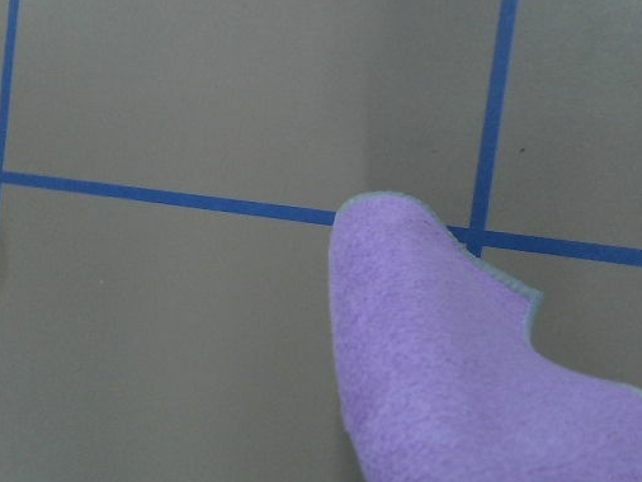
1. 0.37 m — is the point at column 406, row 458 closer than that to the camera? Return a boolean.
True
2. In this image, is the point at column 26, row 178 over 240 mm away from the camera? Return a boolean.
True
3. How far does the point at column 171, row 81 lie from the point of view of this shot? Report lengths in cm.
It's roughly 45.6 cm from the lens.
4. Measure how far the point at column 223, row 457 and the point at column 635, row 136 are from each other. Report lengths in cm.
Approximately 35.7 cm.
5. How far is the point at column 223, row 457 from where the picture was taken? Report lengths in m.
The camera is 0.443 m from the point at column 223, row 457.
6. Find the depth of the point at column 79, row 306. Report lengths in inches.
Roughly 19.2 in.
